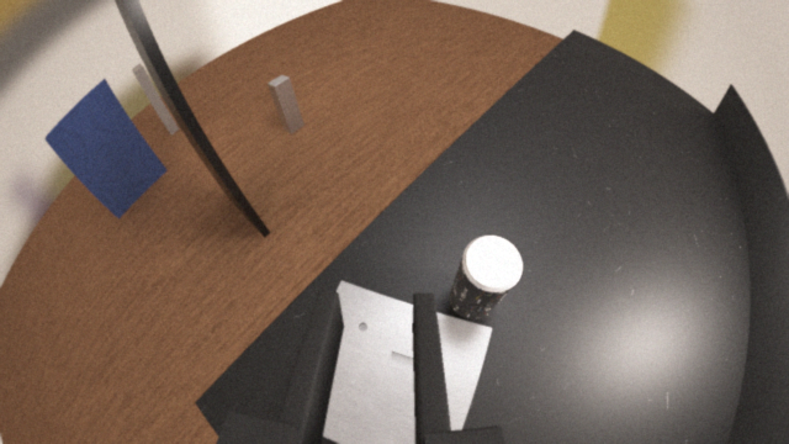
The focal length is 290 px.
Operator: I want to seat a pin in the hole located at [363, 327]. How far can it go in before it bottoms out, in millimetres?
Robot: about 7 mm
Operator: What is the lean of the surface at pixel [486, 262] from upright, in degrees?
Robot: about 90 deg
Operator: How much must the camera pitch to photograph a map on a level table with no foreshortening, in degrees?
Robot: about 33 deg
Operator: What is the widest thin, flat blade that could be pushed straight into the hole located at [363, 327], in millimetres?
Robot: about 12 mm
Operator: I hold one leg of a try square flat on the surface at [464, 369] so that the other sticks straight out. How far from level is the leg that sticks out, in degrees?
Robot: about 90 deg
